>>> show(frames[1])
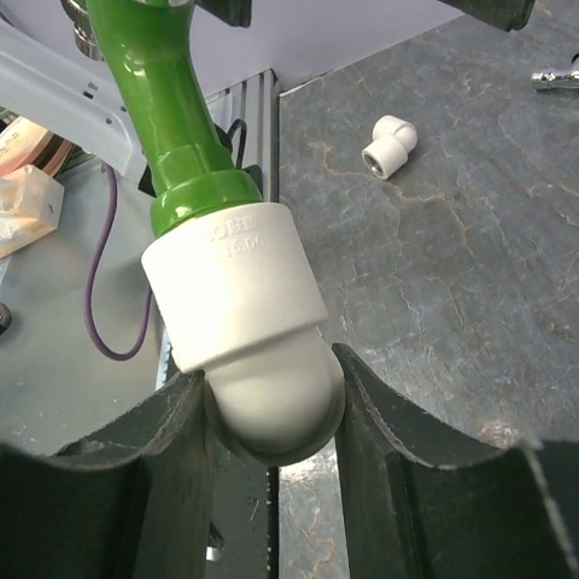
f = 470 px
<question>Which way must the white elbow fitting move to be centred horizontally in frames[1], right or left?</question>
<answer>left</answer>
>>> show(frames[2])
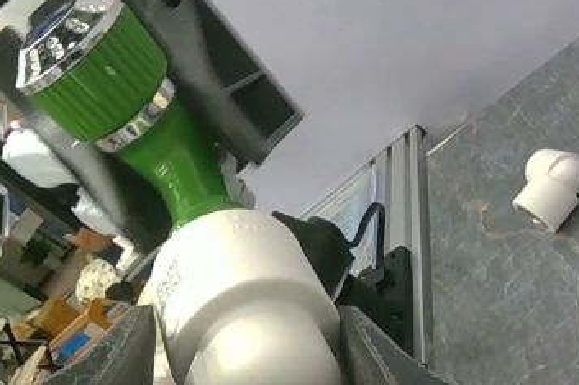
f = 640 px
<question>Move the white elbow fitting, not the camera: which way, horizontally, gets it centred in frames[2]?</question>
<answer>left</answer>
